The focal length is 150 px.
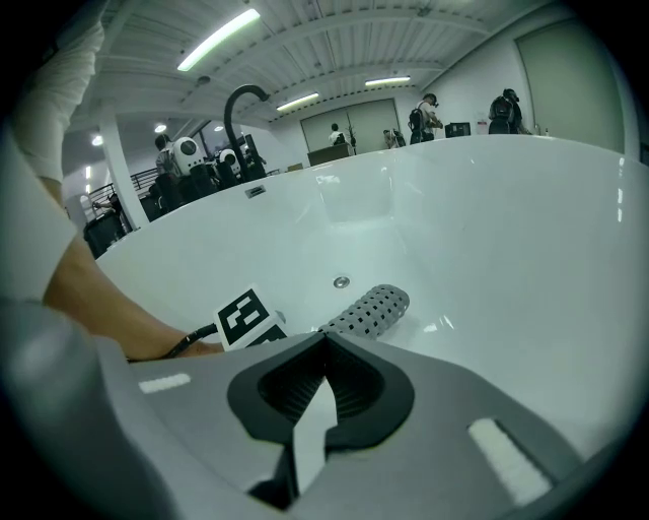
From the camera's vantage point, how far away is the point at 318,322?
51.0 cm

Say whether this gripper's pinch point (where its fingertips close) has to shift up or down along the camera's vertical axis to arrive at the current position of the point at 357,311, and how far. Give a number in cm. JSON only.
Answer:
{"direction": "down", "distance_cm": 7.1}

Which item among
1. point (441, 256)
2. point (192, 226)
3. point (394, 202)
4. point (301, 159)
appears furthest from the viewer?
point (301, 159)

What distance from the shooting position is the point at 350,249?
84.0cm

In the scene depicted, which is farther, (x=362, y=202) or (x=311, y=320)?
(x=362, y=202)

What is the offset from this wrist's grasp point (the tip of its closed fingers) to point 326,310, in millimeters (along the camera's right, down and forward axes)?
(1, 149, 440)

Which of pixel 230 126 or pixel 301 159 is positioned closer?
pixel 230 126

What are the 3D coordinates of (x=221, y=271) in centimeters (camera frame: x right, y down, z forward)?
(-25.9, 3.9, 32.9)

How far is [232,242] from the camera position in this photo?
0.368 metres

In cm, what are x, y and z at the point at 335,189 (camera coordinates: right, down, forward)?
(5.3, -47.2, 104.6)

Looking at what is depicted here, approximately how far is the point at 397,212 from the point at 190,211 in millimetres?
1035

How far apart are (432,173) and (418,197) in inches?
6.01

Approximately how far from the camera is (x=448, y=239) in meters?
0.403

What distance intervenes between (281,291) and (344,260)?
0.351 meters

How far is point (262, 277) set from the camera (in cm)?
47.5

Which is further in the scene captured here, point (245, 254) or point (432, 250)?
point (432, 250)

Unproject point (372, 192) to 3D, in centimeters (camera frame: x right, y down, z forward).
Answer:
(31.2, -43.8, 100.0)

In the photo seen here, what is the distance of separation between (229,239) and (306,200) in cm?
61.8

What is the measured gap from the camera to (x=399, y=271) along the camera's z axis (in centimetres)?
58.9

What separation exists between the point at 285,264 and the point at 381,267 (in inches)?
16.08

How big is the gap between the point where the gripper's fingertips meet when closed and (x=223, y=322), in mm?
118

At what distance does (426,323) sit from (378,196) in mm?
869

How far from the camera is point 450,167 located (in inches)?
13.71

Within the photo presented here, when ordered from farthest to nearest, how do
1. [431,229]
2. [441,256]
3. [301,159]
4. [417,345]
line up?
[301,159]
[431,229]
[441,256]
[417,345]

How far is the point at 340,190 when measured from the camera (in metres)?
1.043

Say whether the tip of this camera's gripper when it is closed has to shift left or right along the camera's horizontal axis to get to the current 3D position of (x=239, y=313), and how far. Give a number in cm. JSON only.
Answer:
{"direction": "left", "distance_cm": 9.1}

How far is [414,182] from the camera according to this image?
0.635 metres
